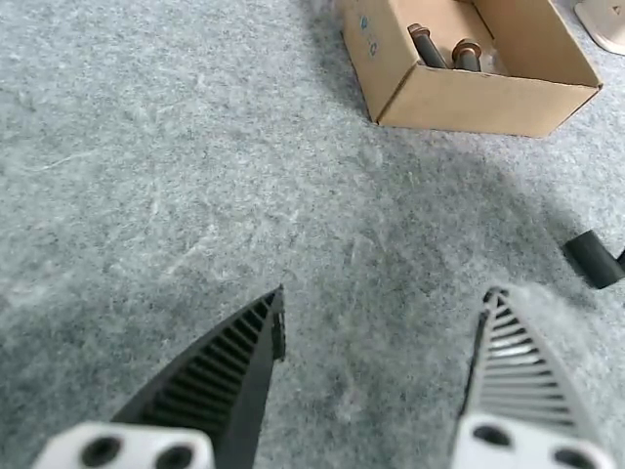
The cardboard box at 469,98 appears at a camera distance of 0.27 m.
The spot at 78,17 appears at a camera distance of 0.24 m.
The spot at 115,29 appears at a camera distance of 0.24 m.
